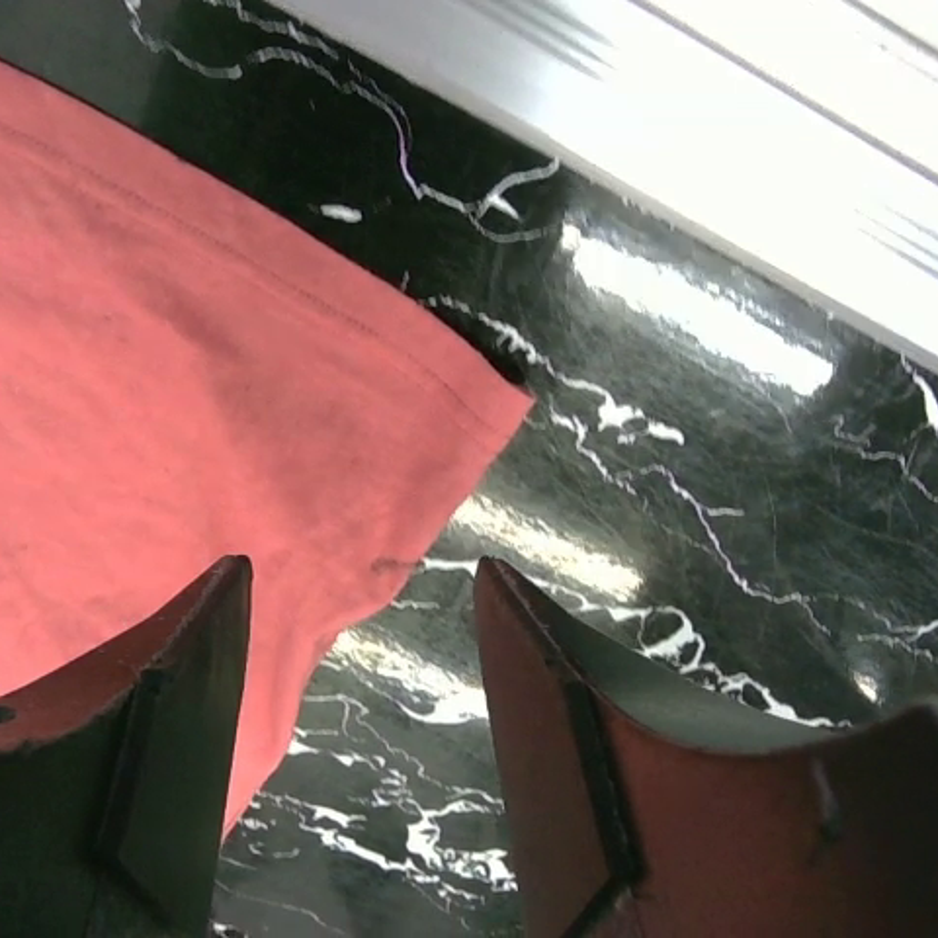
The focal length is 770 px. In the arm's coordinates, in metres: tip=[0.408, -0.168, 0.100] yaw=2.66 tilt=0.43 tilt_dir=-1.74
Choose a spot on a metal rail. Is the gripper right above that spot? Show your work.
Metal rail: at (751, 137)
Spot straight below the gripper: (405, 410)
Error right in the picture ≈ 0.084 m
Error up in the picture ≈ 0.075 m
Picture right, in the arm's axes = (cos(yaw), sin(yaw)) = (cos(2.66), sin(2.66)) = (-0.886, 0.463)
Picture up, in the arm's axes = (-sin(yaw), cos(yaw)) = (-0.463, -0.886)
Move = error right × picture right + error up × picture up = 0.084 × (-0.886, 0.463) + 0.075 × (-0.463, -0.886) = (-0.109, -0.028) m
Target = tip + move = (0.408, -0.168) + (-0.109, -0.028) = (0.299, -0.196) m
Length of the move = √((-0.109)² + (-0.028)²) = 0.113 m
Lined up (within 0.02 m)? 0.113 ≥ 0.02, so no
